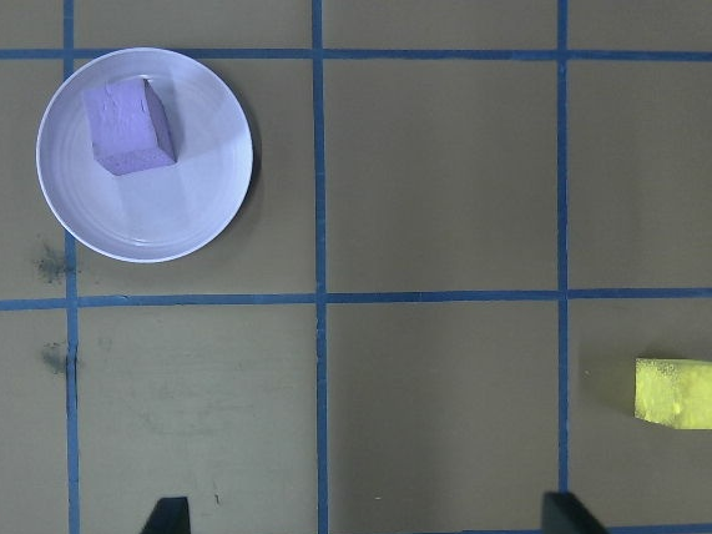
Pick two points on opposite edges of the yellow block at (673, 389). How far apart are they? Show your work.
Physical size ~ 6.1 cm
Opposite edges: (672, 427), (674, 359)
Size in pixels = sqrt((674 - 672)**2 + (427 - 359)**2) = 68 px
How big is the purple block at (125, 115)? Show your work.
Physical size ~ 7.9 cm
Opposite edges: (119, 81), (137, 170)
Size in pixels = sqrt((137 - 119)**2 + (170 - 81)**2) = 91 px
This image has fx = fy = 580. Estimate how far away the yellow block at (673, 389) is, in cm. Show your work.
Depth = focal length * physical size / size in pixels = 580 * 6.1 / 68 = 52.0 cm
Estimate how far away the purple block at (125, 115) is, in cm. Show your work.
Depth = focal length * physical size / size in pixels = 580 * 7.9 / 91 = 50.4 cm
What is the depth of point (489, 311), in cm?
57.2
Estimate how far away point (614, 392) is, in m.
0.576
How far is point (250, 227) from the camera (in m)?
0.564
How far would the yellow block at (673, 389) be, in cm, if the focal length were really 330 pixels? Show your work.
Depth = focal length * physical size / size in pixels = 330 * 6.1 / 68 = 29.6 cm
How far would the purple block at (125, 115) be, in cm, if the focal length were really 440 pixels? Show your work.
Depth = focal length * physical size / size in pixels = 440 * 7.9 / 91 = 38.2 cm
